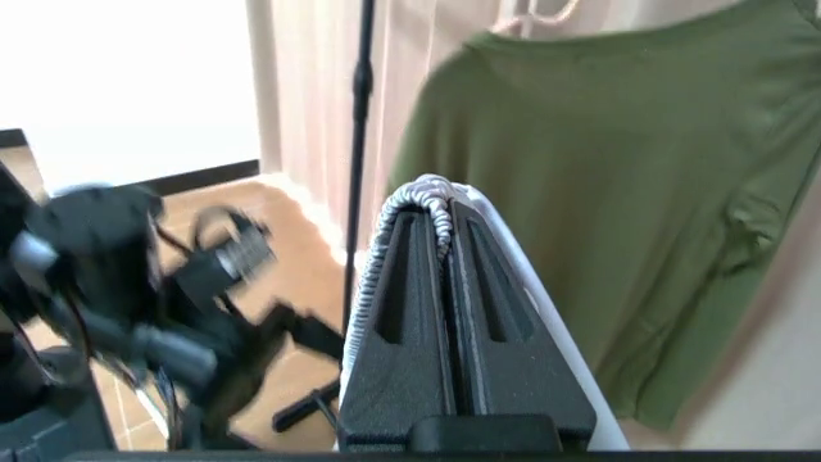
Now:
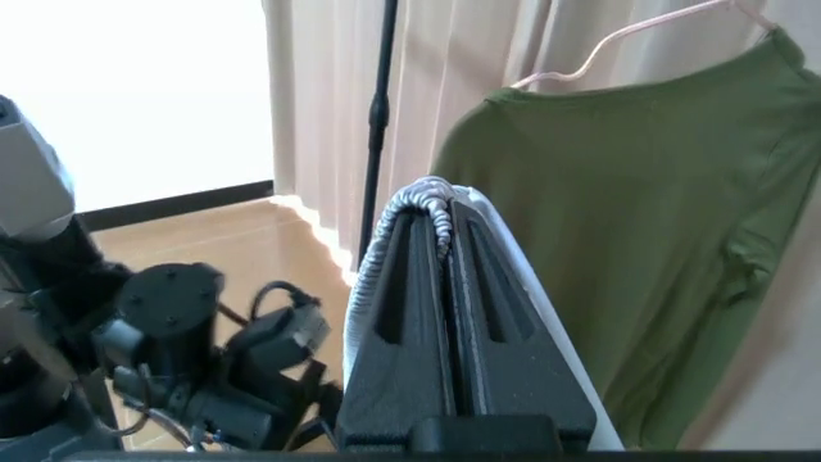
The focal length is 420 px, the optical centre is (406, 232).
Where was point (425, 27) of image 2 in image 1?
out of view
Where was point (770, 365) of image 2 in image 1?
[768, 332]
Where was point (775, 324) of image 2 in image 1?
[775, 290]
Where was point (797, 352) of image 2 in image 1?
[796, 318]
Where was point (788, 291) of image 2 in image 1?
[790, 257]
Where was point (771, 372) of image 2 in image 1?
[770, 340]
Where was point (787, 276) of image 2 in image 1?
[789, 242]
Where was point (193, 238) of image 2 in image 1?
[178, 220]
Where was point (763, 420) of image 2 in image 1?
[760, 387]
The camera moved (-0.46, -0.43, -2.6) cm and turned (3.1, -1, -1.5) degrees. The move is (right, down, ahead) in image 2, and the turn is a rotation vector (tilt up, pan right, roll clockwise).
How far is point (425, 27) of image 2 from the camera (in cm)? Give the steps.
Same point in image 1: out of view, so can't triangulate
Estimated depth ≈ 71.8 cm
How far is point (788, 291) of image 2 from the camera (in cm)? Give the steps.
Same point in image 1: (790, 257)
Lens distortion: small
Without the rotation = (790, 257) rotated by (-3.1, 1, 1.5) degrees = (805, 291)
Parallax in x = 805 − 788 = 17 px
Pixels from centre = 805 − 406 = 399 px
Depth = (focal length × move right − pixels from centre × move ahead) ÷ parallax = (420 × (-0.46) − 399 × (-2.6)) ÷ 17 = (-193.2 − (-1037.4)) ÷ 17 = 844.2 ÷ 17 = 49.7 cm
